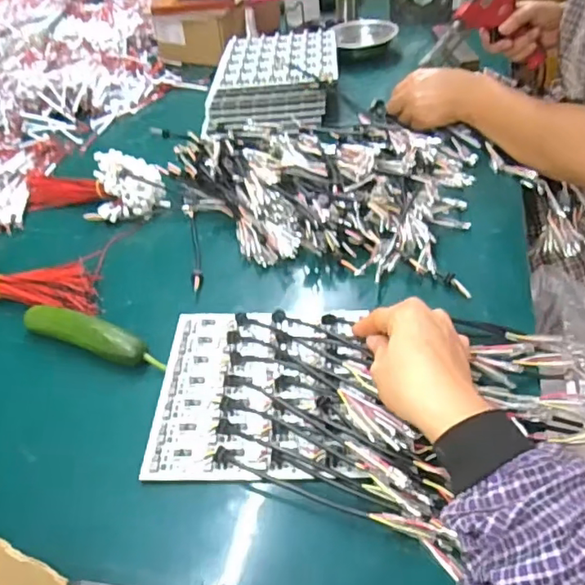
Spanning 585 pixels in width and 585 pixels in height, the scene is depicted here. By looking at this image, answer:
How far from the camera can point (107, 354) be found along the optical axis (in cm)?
51.4

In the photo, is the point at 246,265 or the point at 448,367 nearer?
the point at 448,367

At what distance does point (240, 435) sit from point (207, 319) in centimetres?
14.1

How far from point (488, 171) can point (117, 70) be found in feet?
2.136

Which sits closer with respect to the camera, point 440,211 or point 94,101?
point 440,211

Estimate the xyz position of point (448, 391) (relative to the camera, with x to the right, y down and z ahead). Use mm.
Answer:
(103, 66, 381)

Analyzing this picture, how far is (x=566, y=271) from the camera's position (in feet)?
2.491

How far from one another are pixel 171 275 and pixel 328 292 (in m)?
0.170

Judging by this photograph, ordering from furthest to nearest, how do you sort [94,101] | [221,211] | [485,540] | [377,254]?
[94,101], [221,211], [377,254], [485,540]

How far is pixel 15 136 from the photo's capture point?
883 millimetres

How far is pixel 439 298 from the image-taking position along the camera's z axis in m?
0.554

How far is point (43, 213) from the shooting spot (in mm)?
728

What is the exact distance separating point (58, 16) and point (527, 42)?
35.48 inches

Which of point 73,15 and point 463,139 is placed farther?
point 73,15

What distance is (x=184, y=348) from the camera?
0.522m

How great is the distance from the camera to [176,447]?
0.446m

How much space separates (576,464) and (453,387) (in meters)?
0.085

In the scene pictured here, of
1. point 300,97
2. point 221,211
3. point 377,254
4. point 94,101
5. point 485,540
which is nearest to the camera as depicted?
point 485,540

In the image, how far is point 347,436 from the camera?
42.9 cm

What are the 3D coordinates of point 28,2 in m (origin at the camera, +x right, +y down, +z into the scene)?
(-0.530, -0.580, 1.156)

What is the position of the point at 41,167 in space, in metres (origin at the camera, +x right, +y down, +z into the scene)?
(-0.351, -0.175, 0.806)

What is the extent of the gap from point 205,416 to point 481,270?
30.6cm

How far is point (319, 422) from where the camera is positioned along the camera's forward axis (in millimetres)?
441
